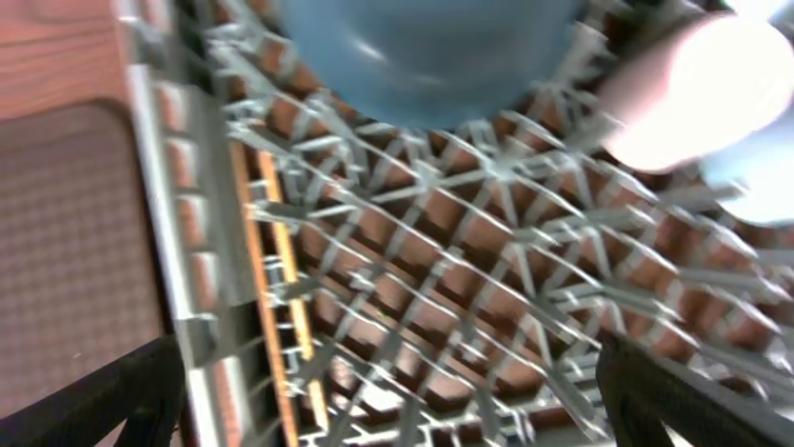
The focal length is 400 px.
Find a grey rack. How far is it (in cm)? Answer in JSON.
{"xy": [579, 209], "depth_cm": 29.9}
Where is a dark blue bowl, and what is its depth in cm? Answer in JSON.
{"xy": [431, 62], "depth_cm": 22.7}
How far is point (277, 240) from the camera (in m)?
0.331
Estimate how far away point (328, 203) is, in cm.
32.4
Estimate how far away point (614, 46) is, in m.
0.302
